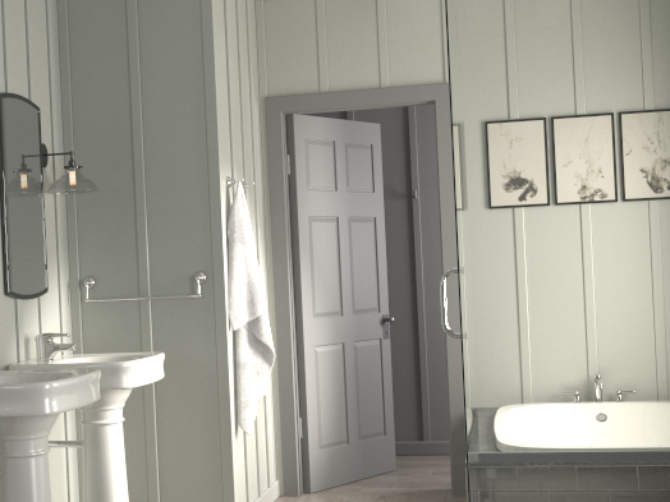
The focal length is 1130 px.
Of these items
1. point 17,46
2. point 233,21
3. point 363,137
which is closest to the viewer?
point 17,46

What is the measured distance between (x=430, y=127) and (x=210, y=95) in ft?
8.19

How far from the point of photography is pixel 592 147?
3.16 metres

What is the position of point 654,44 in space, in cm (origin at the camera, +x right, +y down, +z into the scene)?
(86, -56, 314)

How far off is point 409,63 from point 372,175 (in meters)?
0.90

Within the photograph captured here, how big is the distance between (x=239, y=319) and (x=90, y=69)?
1386mm

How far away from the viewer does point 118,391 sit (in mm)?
4643

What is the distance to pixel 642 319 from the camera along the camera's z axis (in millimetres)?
3136

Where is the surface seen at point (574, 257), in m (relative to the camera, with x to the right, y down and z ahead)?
(0.66, 0.02, 3.16)

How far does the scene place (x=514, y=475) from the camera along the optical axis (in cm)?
318

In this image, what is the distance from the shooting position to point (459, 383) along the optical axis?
19.8ft

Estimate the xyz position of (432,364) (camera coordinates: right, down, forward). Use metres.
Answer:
(0.63, 0.74, 7.39)

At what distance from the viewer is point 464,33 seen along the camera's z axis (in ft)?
10.5

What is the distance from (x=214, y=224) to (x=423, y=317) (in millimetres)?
2516

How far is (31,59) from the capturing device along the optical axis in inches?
195

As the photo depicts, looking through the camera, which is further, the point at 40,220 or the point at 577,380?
the point at 40,220

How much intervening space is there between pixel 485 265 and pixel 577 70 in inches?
23.2

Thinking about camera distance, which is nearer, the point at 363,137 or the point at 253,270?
the point at 253,270

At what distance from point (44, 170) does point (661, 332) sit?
9.81ft

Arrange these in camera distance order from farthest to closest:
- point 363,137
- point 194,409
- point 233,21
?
point 363,137 > point 233,21 > point 194,409

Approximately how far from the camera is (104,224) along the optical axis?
529 cm

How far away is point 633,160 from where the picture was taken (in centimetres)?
314

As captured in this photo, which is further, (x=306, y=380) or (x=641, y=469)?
(x=306, y=380)
